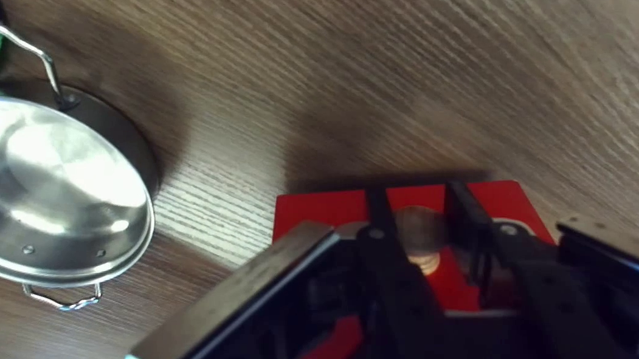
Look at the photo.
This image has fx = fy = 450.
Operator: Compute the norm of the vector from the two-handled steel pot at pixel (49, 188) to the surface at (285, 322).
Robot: 18.2 cm.
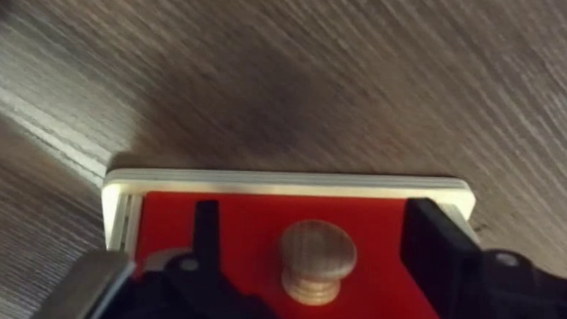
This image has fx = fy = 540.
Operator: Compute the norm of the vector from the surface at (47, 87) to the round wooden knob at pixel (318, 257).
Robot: 11.5 cm.
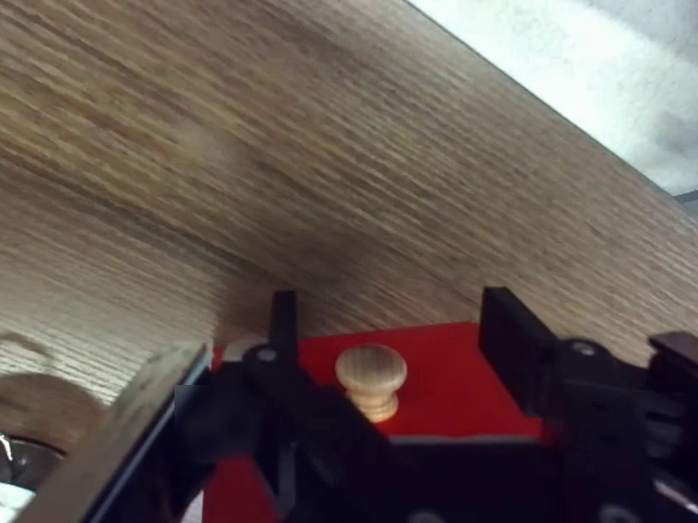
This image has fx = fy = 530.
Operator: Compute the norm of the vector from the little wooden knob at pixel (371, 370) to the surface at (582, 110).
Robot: 93.5 cm.
